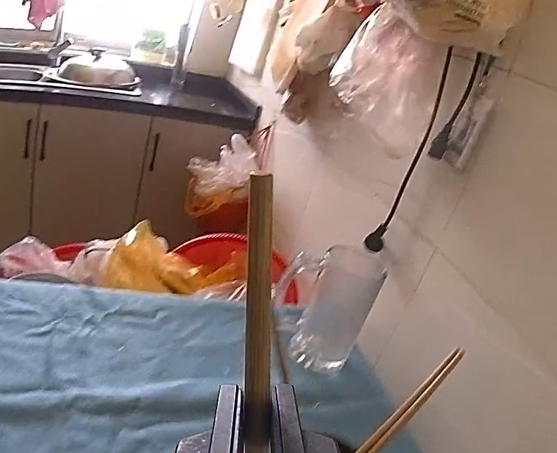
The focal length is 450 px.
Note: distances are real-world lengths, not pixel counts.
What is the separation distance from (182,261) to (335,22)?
2.053ft

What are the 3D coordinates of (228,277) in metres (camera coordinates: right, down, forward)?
(-0.112, 0.113, 1.007)

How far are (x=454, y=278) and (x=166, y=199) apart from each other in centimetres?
110.5

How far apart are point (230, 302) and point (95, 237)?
3.364 feet

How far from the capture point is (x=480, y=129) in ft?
2.000

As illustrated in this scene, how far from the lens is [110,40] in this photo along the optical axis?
1.750m

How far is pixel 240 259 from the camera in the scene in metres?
1.031

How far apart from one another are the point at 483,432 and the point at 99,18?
1963 mm

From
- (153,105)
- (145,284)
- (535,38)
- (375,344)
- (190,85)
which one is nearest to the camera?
(535,38)

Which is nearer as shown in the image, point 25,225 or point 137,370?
point 137,370

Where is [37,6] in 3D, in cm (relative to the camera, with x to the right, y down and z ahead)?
(-86.7, -84.7, 136.6)

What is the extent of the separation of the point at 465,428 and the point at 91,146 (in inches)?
51.03

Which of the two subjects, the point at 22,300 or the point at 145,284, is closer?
the point at 22,300

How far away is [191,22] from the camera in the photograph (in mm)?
1745

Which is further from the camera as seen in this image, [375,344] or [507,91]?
[375,344]

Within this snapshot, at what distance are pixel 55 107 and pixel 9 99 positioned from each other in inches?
6.20

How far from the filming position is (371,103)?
72.0 centimetres

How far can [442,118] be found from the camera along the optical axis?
2.233 ft

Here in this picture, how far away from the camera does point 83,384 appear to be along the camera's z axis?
0.423 meters

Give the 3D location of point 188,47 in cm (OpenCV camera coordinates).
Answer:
(-36.6, -76.2, 178.1)

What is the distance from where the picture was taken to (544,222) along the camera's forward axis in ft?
1.648

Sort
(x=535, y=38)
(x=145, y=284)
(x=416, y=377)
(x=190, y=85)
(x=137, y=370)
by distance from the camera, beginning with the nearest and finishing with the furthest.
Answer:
(x=137, y=370)
(x=535, y=38)
(x=416, y=377)
(x=145, y=284)
(x=190, y=85)

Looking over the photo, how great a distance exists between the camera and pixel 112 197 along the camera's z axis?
145.3 centimetres
